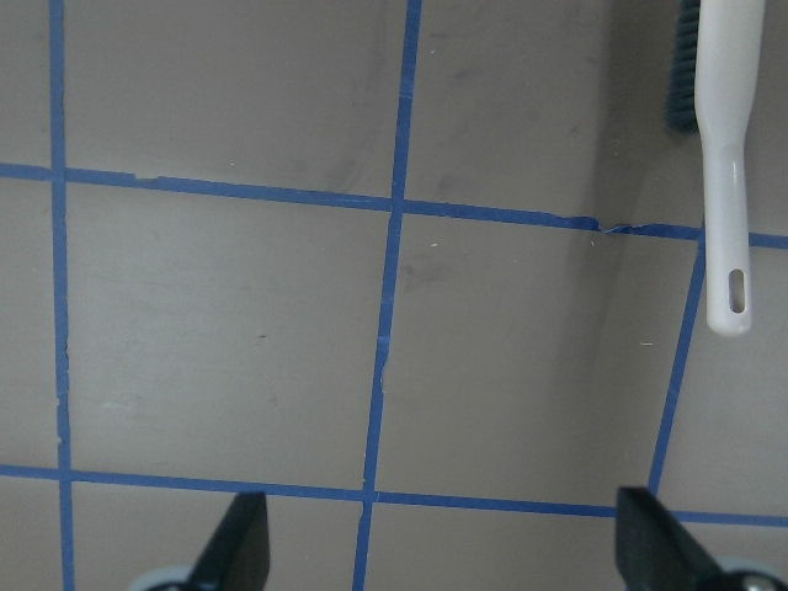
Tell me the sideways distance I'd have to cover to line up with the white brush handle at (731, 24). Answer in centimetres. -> 19.7 centimeters right
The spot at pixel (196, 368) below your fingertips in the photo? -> no
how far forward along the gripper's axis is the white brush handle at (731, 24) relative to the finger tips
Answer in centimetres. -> 21.2 centimeters
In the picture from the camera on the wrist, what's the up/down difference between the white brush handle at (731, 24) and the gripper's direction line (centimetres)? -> 20.9 centimeters up
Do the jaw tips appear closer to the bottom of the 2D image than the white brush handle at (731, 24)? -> yes
